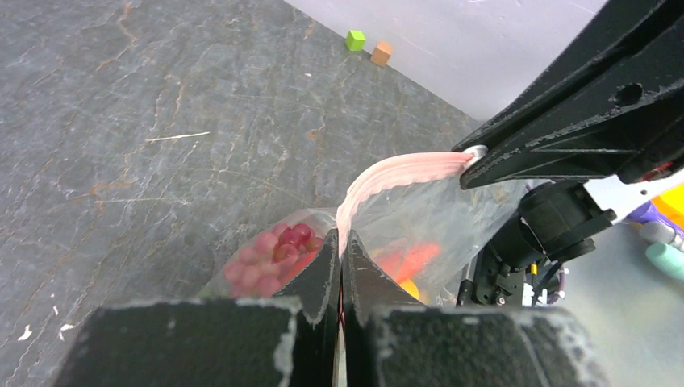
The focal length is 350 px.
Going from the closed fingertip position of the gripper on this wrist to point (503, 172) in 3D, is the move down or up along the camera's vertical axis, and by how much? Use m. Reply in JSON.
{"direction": "up", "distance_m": 0.030}

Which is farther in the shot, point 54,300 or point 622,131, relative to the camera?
point 54,300

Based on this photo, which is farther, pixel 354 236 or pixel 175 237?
pixel 175 237

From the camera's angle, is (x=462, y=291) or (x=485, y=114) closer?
(x=462, y=291)

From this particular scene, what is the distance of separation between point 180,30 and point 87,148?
0.780ft

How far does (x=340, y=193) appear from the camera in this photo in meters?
0.451

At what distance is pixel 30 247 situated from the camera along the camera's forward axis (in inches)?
11.68

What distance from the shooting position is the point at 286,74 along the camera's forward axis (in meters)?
0.533

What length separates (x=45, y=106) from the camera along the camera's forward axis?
366mm

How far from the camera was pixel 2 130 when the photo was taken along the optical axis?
338mm

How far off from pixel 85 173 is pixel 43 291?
0.388 ft

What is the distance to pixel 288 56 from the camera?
0.558m

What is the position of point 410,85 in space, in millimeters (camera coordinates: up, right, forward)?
(200, 117, 641)

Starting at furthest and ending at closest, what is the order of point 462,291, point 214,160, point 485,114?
point 485,114
point 462,291
point 214,160

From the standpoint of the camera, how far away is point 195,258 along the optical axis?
0.342 meters

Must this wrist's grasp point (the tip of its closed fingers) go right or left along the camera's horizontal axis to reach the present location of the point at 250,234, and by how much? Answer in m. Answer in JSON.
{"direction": "left", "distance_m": 0.103}

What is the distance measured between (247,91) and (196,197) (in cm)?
18.4

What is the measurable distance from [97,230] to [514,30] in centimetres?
64.2

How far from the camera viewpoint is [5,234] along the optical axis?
0.969 feet

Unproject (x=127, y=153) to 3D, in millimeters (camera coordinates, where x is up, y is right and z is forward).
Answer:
(44, -237, 373)

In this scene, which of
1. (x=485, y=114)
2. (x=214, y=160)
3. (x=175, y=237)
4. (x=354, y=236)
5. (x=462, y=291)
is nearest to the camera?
(x=354, y=236)

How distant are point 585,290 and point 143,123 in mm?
650

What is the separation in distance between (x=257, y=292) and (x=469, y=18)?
549mm

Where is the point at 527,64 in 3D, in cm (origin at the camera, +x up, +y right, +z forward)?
(22.5, 31.1, 60.0)

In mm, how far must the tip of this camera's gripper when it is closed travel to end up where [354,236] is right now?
19

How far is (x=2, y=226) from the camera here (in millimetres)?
298

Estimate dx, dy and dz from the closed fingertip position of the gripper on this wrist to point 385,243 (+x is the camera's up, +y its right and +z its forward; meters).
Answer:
(-0.007, 0.022, 0.032)
